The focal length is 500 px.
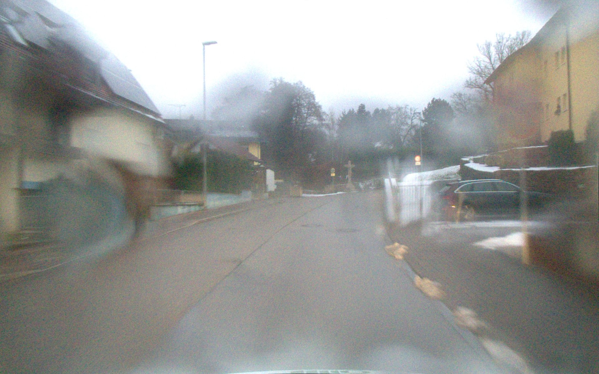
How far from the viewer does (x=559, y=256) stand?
8.43 metres

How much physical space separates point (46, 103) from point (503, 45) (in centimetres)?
1225

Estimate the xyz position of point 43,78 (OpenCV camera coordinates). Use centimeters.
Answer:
(-684, -265, 1322)

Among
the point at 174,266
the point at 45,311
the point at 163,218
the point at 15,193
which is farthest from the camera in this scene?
the point at 163,218

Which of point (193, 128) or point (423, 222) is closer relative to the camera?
point (423, 222)

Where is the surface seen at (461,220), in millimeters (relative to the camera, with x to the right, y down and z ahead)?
(5488, 1216, 17581)

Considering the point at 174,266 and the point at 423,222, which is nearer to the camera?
the point at 174,266

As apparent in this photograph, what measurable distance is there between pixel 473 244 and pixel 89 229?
33.9 ft

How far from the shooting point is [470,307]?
609cm

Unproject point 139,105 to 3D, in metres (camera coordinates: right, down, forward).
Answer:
(-7.59, -3.47, 23.23)

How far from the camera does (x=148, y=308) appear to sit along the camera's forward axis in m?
6.18

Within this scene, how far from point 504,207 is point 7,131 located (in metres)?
16.0

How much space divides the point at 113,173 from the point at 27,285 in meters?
13.0

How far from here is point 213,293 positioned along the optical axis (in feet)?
23.7

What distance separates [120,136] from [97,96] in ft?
19.4

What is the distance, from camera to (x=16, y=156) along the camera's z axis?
1303 centimetres

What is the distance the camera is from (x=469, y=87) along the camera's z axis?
9.30 metres

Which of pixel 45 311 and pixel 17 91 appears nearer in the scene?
pixel 45 311

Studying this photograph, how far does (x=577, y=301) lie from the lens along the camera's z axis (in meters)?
6.21

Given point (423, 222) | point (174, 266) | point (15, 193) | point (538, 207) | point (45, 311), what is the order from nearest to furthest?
1. point (45, 311)
2. point (174, 266)
3. point (15, 193)
4. point (423, 222)
5. point (538, 207)

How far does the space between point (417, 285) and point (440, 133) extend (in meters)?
47.0

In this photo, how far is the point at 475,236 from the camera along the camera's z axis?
42.8 ft

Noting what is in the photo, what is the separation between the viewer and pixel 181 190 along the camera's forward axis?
2534 centimetres
